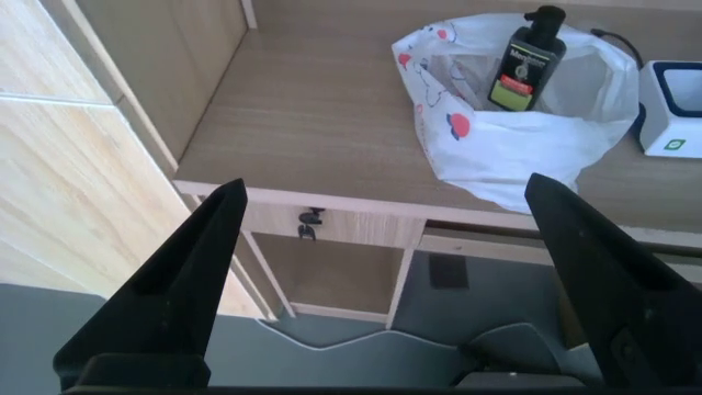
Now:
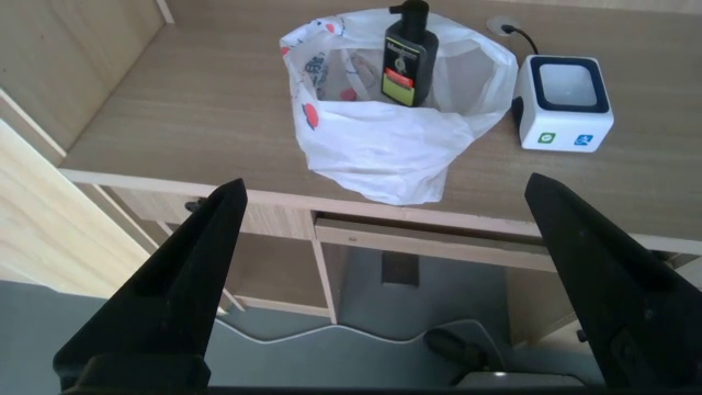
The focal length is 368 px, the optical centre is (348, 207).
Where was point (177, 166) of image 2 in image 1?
[296, 176]
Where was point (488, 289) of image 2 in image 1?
[539, 291]
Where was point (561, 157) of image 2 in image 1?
[686, 164]
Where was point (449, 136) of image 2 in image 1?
[590, 145]
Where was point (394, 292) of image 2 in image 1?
[445, 296]
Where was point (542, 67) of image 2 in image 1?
[666, 72]
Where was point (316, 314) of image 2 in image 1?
[372, 320]
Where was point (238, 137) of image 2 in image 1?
[352, 146]
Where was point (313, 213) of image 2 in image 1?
[426, 222]
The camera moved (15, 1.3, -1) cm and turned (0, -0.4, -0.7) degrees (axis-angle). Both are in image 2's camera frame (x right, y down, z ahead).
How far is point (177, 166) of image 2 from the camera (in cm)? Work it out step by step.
Same point in image 1: (296, 176)
Lens distortion: small
Without the rotation = (296, 176) rotated by (0, 0.4, 0.7) degrees = (299, 175)
Parallax in x = 299 - 177 = 122 px
Pixels from centre = 299 - 348 = -49 px
Depth = (focal length × move right - pixels from centre × move ahead) / parallax = (368 × 15 - (-49) × (-1)) / 122 = (5520 - 49) / 122 = 5471 / 122 = 44.8 cm
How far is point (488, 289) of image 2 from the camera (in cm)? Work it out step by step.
Same point in image 1: (539, 291)
Lens distortion: small
Without the rotation = (539, 291) rotated by (0, 0.4, 0.7) degrees = (541, 294)
Parallax in x = 541 - 488 = 53 px
Pixels from centre = 541 - 348 = 193 px
Depth = (focal length × move right - pixels from centre × move ahead) / parallax = (368 × 15 - 193 × (-1)) / 53 = (5520 - (-193)) / 53 = 5713 / 53 = 107.8 cm
